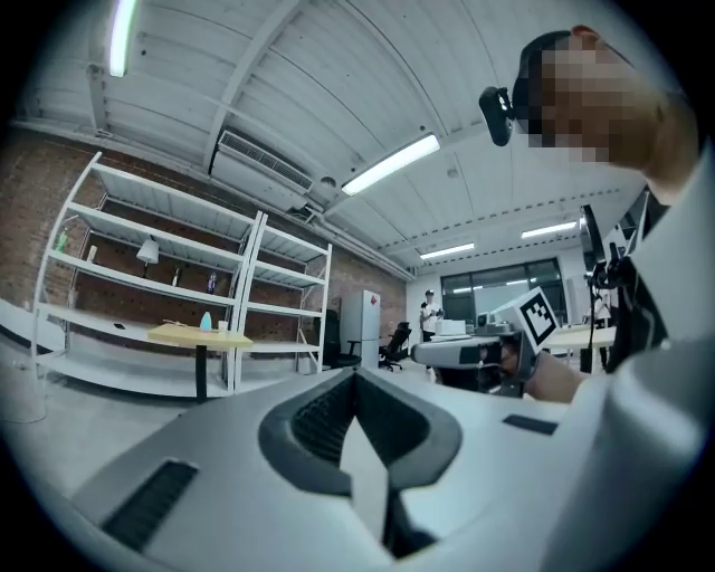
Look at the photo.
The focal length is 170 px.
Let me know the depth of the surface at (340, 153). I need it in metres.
1.77 metres
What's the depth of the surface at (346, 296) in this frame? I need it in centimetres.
305 centimetres
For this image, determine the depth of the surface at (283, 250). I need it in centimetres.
222 centimetres
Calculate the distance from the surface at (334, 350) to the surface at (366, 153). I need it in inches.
106 inches
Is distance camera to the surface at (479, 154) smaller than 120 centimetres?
nope
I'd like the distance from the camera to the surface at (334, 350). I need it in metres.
2.40 metres
